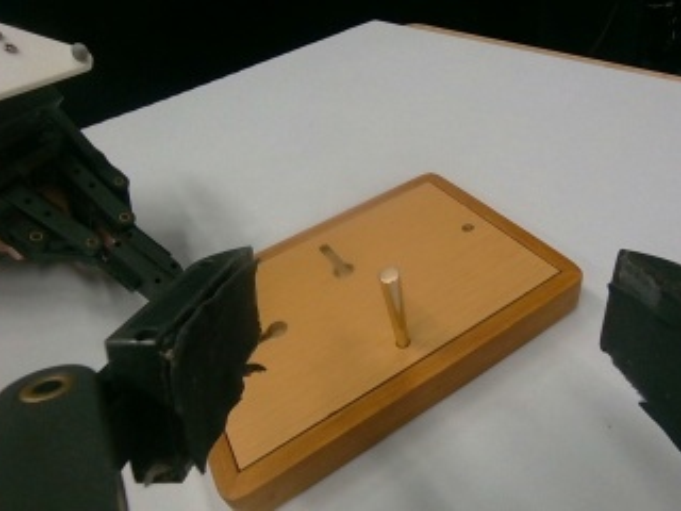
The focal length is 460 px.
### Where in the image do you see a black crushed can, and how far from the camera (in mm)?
There isn't a black crushed can in this view.

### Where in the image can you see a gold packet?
I don't see any gold packet in this image.

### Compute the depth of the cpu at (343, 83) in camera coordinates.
I can't tell, because I don't see any cpu.

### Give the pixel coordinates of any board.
(360, 320)

